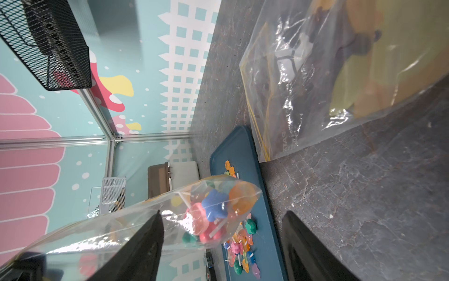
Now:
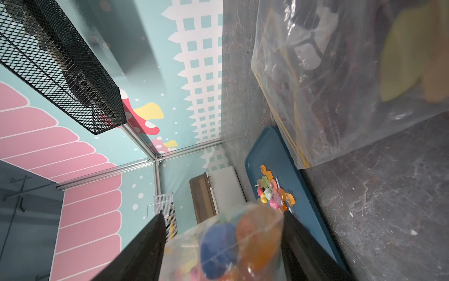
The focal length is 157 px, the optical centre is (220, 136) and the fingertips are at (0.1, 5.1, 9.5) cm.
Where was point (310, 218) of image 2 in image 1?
[260, 209]
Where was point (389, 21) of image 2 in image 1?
[343, 59]
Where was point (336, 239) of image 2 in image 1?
[277, 227]
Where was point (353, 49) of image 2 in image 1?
[318, 74]
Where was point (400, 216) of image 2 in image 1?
[324, 205]
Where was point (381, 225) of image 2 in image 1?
[311, 212]
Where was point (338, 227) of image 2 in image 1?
[281, 216]
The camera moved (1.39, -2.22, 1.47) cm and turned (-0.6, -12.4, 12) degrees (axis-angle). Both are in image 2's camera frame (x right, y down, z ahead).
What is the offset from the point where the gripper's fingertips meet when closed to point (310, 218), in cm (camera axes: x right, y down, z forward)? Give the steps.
Match in image 1: (260, 209)
Lens distortion: small
Corrected for the turn = (260, 209) rotated by (0.6, 12.4, -12) degrees = (315, 199)
Parallax in y = 199 - 218 = -19 px
Pixels from centre = 199 - 136 = 63 px
Depth = (focal length * move down - pixels from centre * move ahead) / parallax = (157 * (-2.22) - 63 * 1.47) / (-19) = (-348.54 - 92.61) / (-19) = -441.15 / (-19) = 23.2 cm
Right of the camera: about 13.2 cm
Down from the camera: about 11.4 cm
Offset = (right, down, depth) - fingertips = (13.2, 11.4, 23.2) - (0.1, 5.1, 9.5) = (13.1, 6.3, 13.7) cm
Would the fingertips close on that exact spot? no
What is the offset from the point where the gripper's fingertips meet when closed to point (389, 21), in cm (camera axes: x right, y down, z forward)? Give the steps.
Match in image 1: (343, 59)
Lens distortion: small
Corrected for the turn = (343, 59) rotated by (0.6, 12.4, -12) degrees = (385, 6)
Parallax in y = 6 - 21 = -15 px
Pixels from centre = 6 - 136 = -130 px
Depth = (focal length * move down - pixels from centre * move ahead) / parallax = (157 * (-2.22) - (-130) * 1.47) / (-15) = (-348.54 - (-191.1)) / (-15) = -157.44 / (-15) = 10.5 cm
Right of the camera: about 11.3 cm
Down from the camera: about -7.2 cm
Offset = (right, down, depth) - fingertips = (11.3, -7.2, 10.5) - (0.1, 5.1, 9.5) = (11.2, -12.3, 1.0) cm
Would the fingertips close on that exact spot? no
